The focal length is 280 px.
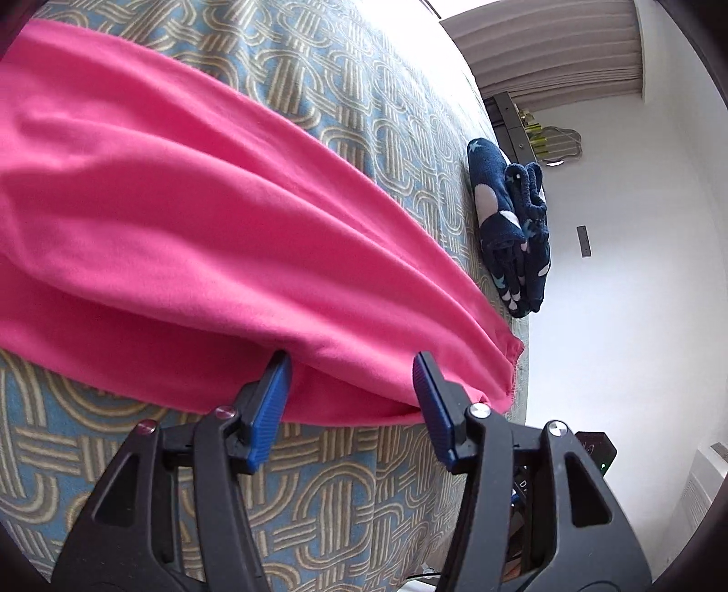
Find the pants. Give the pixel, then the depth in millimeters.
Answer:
(181, 218), 93 millimeters

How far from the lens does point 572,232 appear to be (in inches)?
69.14

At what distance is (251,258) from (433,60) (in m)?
0.672

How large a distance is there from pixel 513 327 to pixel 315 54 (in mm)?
627

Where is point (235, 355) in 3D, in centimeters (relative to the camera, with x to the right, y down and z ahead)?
(-5.1, 2.9, 11.3)

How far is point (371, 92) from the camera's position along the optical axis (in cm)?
24.1

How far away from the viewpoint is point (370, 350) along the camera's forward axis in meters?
0.161

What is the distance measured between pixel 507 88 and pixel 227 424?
9.676ft

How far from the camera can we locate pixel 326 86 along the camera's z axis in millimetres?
189

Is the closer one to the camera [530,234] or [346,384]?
[346,384]

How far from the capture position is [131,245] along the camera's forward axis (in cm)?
7.8

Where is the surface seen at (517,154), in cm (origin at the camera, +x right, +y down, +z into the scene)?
(133.4, -108.0, 179.4)

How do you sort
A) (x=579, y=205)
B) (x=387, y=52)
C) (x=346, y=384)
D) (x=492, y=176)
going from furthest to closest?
1. (x=579, y=205)
2. (x=492, y=176)
3. (x=387, y=52)
4. (x=346, y=384)

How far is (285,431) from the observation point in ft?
0.425

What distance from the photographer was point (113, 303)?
0.072 m

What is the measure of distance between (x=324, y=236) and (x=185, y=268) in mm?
70

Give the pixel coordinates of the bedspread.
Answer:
[318,491]

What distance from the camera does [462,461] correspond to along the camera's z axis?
0.066m

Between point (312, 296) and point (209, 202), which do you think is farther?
point (312, 296)
